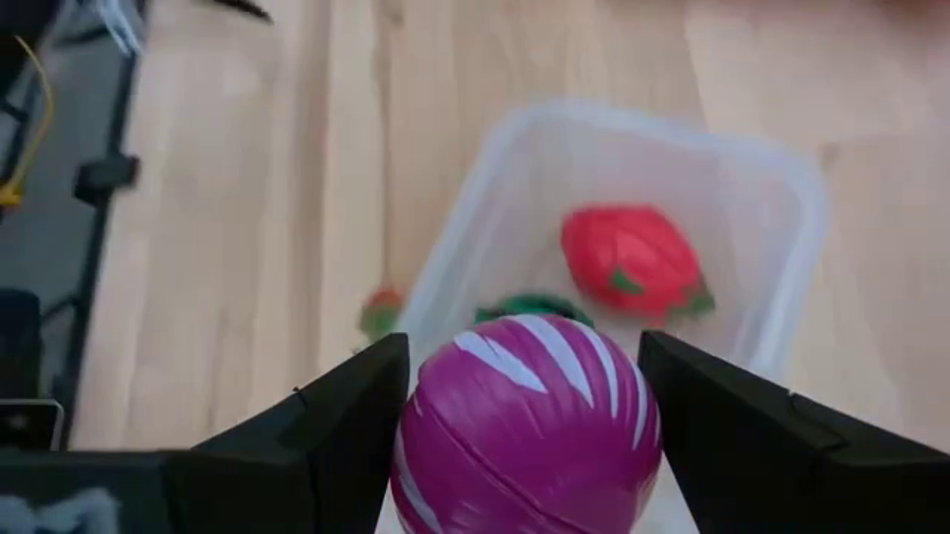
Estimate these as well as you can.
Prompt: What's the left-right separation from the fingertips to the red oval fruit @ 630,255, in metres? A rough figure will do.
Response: Maybe 0.05 m right.

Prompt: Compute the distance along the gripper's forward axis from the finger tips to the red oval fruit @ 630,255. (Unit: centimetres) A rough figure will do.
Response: About 10 cm along the axis.

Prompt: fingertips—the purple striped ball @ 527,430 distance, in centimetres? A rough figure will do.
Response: The fingertips are 4 cm from the purple striped ball @ 527,430.

